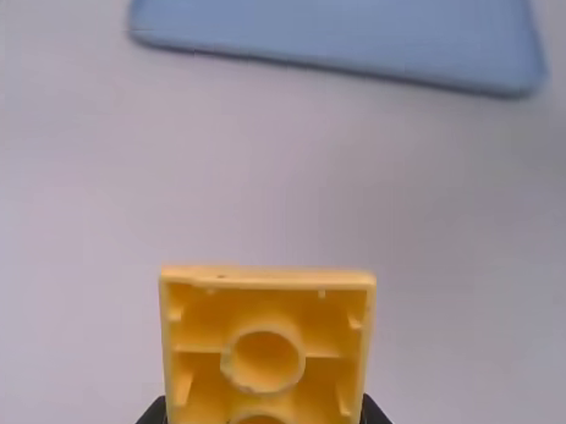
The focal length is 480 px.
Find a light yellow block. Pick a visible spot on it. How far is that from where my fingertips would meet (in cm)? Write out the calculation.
Where the fingertips would meet: pixel (252, 423), depth ≈ 9.5 cm
Light yellow block: pixel (265, 343), depth ≈ 7.6 cm
Forward = object depth − fingertip depth = 7.6 − 9.5 = -1.9 cm
Right of the fingertips ≈ 0.2 cm
Down from the fingertips ≈ -2.0 cm
Distance = √(forward² + right² + down²) = √((-1.9)² + 0.2² + (-2.0)²) = 2.8 cm
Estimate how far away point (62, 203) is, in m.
0.338
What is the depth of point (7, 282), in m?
0.303
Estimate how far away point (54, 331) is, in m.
0.286
